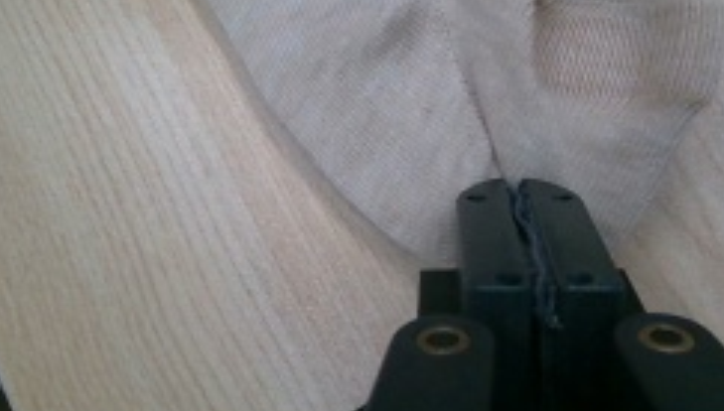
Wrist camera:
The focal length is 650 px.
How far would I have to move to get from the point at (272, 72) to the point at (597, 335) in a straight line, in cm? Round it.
About 8 cm apart.
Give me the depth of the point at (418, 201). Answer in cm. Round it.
The camera is 11 cm from the point at (418, 201).
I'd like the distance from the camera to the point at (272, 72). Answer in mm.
125 mm.
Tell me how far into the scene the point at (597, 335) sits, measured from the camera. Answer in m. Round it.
Approximately 0.07 m.
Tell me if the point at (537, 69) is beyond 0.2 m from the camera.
No.
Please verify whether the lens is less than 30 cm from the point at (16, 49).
Yes.
